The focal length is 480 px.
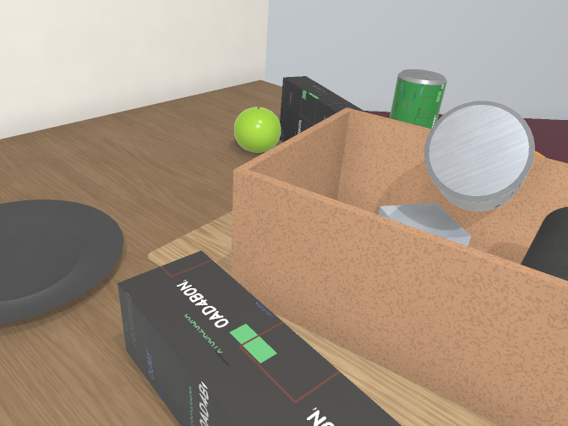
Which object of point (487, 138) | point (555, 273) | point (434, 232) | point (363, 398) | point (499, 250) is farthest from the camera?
point (499, 250)

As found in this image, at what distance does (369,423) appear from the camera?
9.72 inches

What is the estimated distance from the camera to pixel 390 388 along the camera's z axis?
348 millimetres

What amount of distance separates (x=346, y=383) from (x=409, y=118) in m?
0.474

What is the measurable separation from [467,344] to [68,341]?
0.290 m

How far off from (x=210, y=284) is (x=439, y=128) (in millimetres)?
202

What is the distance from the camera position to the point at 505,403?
319mm

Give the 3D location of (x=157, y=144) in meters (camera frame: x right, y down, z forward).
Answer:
(-0.183, -0.099, 0.692)

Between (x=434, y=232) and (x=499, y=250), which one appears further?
(x=499, y=250)

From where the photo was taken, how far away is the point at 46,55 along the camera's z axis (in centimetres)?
67.3

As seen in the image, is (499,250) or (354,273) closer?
(354,273)

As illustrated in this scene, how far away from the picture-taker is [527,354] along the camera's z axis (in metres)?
0.296

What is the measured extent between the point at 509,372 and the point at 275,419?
0.161 metres

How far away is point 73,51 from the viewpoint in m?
0.701

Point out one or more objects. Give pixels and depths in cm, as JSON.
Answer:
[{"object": "can", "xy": [479, 155], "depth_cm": 34.5}, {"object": "plate", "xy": [5, 263], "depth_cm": 43.1}]

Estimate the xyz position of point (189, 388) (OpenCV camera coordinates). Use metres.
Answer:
(-0.054, 0.101, 0.276)

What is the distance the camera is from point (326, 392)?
26.1 centimetres

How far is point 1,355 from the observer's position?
0.347 m
